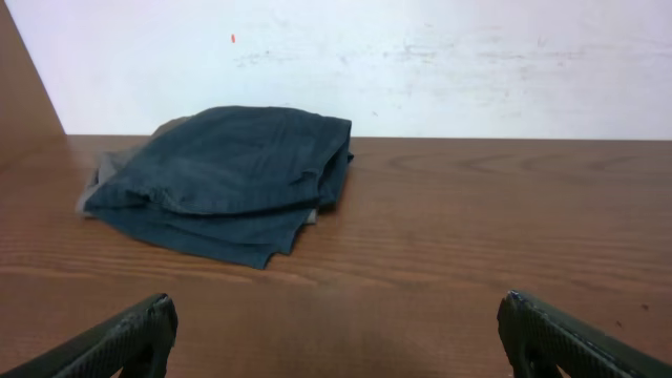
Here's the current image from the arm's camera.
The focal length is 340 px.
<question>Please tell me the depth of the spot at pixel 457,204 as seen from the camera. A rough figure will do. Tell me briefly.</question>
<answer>It's about 423 mm away.</answer>
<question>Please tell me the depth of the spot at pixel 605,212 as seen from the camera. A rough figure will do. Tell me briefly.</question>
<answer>It's about 406 mm away.</answer>
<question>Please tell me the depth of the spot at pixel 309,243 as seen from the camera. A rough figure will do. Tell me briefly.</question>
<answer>It's about 364 mm away.</answer>
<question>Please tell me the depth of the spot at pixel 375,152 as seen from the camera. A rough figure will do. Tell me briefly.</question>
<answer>It's about 547 mm away.</answer>
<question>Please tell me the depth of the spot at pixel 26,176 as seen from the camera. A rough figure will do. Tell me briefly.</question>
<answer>It's about 494 mm away.</answer>
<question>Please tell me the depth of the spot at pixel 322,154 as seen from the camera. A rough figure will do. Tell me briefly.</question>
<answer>It's about 413 mm away.</answer>
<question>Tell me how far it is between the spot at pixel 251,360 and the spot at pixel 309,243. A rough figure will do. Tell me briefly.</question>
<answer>I'd say 137 mm.</answer>
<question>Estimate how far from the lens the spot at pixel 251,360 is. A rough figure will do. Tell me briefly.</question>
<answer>About 251 mm.</answer>
